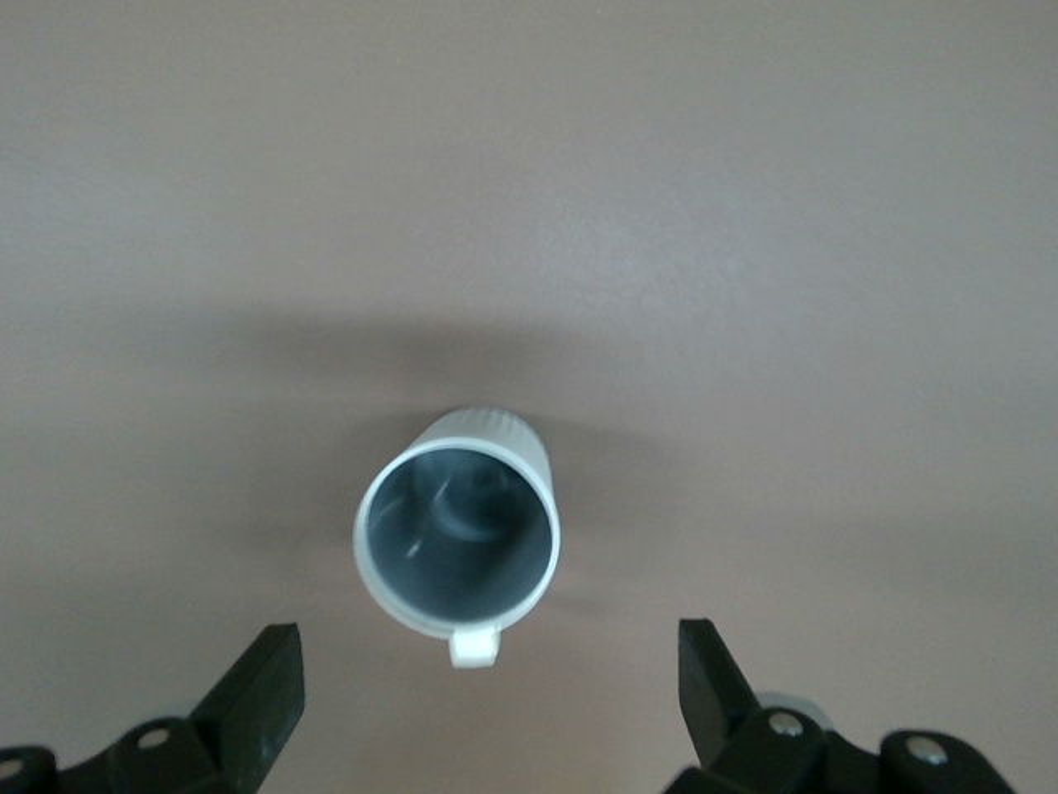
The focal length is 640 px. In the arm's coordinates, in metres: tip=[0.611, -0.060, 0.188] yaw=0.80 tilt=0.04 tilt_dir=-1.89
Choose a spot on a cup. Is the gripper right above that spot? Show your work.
Cup: at (457, 520)
Going straight down, the gripper lands at: (521, 470)
Gap right in the picture ≈ -0.034 m
Gap up in the picture ≈ -0.028 m
Picture right, in the arm's axes = (cos(yaw), sin(yaw)) = (cos(0.80), sin(0.80)) = (0.697, 0.717)
Picture up, in the arm's axes = (-sin(yaw), cos(yaw)) = (-0.717, 0.697)
Move = gap right × picture right + gap up × picture up = -0.034 × (0.697, 0.717) + (-0.028) × (-0.717, 0.697) = (-0.004, -0.044) m
Target = tip + move = (0.611, -0.060) + (-0.004, -0.044) = (0.607, -0.104) m
Length of the move = √((-0.004)² + (-0.044)²) = 0.044 m
Lined up (within 0.02 m)? 0.044 ≥ 0.02, so no
